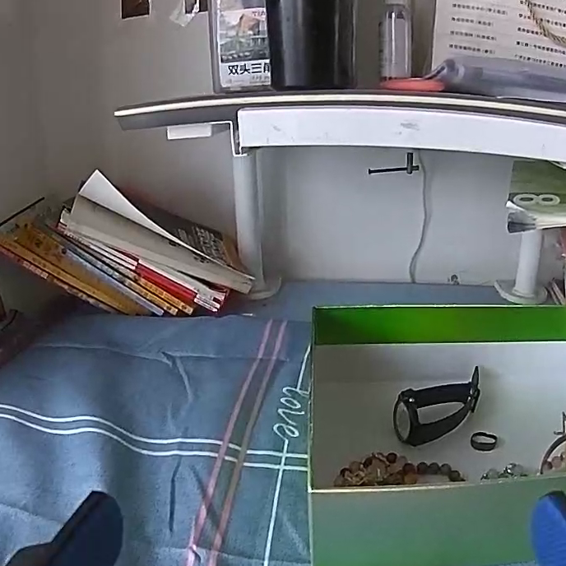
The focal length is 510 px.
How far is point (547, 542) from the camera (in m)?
0.101
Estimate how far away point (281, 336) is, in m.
0.505
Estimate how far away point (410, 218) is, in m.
0.645
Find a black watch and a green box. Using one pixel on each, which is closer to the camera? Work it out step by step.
Black watch: pixel (413, 432), depth ≈ 35.7 cm
Green box: pixel (540, 361), depth ≈ 42.9 cm
Comparison: 35.7 < 42.9
Closer to the camera: black watch
